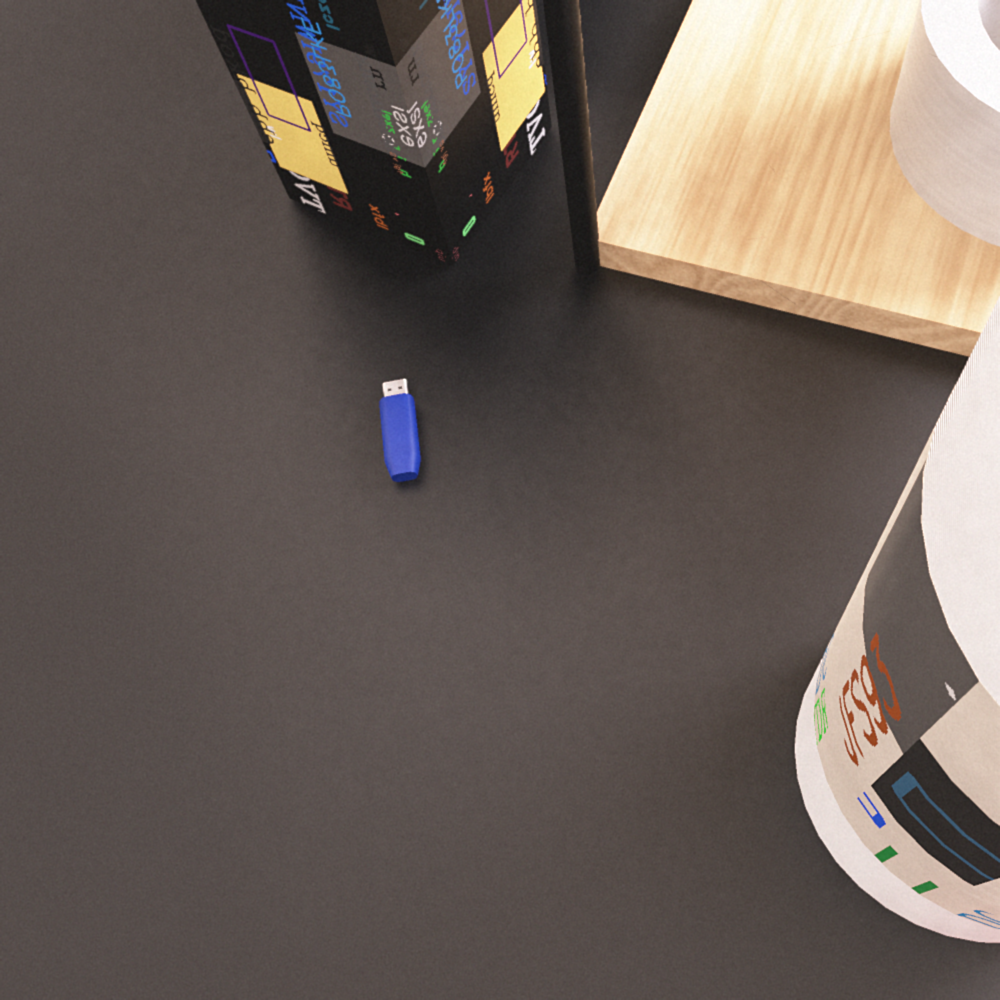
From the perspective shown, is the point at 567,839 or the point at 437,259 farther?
the point at 437,259

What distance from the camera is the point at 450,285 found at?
0.365 metres

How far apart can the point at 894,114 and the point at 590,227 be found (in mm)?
107

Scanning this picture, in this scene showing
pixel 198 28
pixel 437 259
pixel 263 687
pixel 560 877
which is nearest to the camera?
pixel 560 877

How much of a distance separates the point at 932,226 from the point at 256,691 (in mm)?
255

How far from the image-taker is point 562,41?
0.271 m

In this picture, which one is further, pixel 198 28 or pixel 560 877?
pixel 198 28

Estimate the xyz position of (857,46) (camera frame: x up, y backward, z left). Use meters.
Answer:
(0.159, -0.367, -0.125)

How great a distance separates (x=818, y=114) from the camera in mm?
357

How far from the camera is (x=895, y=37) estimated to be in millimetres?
366

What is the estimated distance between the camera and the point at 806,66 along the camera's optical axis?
1.202ft

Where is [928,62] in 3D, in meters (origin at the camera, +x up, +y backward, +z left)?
(0.127, -0.305, -0.125)

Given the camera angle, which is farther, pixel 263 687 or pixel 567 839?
pixel 263 687

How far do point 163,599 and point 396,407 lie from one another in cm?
9.5

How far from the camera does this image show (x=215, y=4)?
0.308 meters

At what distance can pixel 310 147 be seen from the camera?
350 millimetres

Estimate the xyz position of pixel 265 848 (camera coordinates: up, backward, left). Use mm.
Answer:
(-97, -293, 66)

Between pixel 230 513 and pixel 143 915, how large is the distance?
122 mm

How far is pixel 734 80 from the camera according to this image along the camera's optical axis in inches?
14.49

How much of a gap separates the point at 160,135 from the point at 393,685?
0.249 m

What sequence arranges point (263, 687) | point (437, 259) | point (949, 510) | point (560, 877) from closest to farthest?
point (949, 510) < point (560, 877) < point (263, 687) < point (437, 259)

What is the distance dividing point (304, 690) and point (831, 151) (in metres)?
0.244

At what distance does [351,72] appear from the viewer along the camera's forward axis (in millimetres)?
301
